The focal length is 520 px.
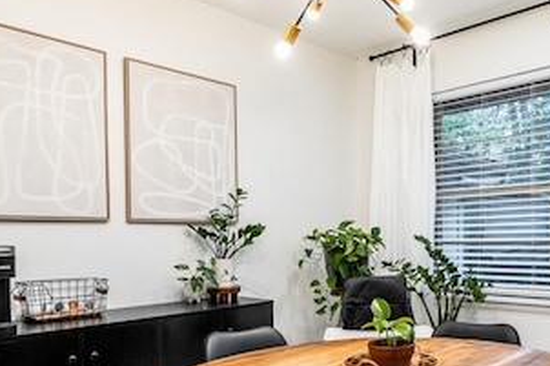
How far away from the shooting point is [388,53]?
3.97 metres

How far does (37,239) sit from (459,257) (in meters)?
2.55

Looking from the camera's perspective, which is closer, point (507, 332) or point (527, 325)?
point (507, 332)

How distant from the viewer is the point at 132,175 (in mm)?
2980

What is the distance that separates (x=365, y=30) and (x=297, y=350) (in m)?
2.46

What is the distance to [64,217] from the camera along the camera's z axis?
107 inches

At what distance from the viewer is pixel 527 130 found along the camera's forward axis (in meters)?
3.21

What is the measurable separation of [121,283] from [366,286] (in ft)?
4.68

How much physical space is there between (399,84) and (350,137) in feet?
1.89

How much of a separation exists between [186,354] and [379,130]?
221 centimetres

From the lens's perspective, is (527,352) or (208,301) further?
(208,301)

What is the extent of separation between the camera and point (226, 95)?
3431 millimetres

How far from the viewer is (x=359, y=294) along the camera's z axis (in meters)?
3.20

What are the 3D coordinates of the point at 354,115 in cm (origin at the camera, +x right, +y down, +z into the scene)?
(66, -53, 421)

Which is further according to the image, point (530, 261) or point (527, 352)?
point (530, 261)

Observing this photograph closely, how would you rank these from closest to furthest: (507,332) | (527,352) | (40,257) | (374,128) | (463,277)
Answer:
(527,352) → (507,332) → (40,257) → (463,277) → (374,128)

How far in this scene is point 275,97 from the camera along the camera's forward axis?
3.72 metres

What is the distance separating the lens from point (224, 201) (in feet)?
11.0

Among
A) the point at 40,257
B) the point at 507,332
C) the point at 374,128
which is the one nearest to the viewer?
the point at 507,332

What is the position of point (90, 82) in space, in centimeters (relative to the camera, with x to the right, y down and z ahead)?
(-90, -48, 289)

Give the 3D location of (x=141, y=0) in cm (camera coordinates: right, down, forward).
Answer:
(-70, -98, 317)

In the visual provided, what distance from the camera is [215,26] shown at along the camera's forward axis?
3468 millimetres

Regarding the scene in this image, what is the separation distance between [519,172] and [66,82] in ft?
8.66
